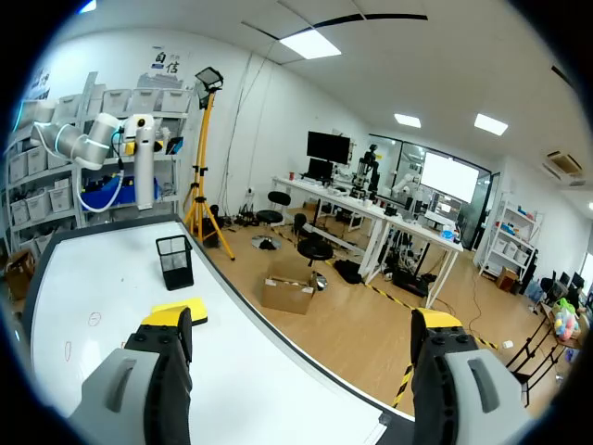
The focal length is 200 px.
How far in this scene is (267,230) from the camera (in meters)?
2.736

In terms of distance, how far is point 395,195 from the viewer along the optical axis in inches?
115.18

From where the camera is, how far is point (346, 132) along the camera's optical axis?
4366 millimetres

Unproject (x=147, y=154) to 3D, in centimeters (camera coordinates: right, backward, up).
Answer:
(-33.1, -30.2, 15.6)

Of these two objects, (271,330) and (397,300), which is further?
(397,300)

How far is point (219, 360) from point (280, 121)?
10.826 ft

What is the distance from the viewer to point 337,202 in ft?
6.452

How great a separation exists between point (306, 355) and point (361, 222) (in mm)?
3801

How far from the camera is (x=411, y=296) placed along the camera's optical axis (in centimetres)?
179.6

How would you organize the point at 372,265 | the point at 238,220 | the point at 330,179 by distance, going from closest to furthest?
the point at 372,265, the point at 330,179, the point at 238,220

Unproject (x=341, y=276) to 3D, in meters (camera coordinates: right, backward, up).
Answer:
(0.416, -1.969, -0.520)

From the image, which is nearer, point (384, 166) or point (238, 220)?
point (238, 220)

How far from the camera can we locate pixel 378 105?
11.113 feet

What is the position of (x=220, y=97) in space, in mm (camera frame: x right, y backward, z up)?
(-1059, -2000, 1695)

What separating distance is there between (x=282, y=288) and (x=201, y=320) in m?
1.026

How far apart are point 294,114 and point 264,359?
3528 millimetres

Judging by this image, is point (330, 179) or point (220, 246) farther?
point (330, 179)

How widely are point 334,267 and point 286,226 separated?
1182 millimetres

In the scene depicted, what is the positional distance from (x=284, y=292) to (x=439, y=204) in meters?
1.704

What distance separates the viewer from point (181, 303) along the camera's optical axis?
0.991ft

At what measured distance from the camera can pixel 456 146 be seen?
3.660 metres

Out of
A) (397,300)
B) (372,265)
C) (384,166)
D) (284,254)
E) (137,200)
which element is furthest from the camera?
(384,166)

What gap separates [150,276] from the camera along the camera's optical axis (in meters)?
0.366
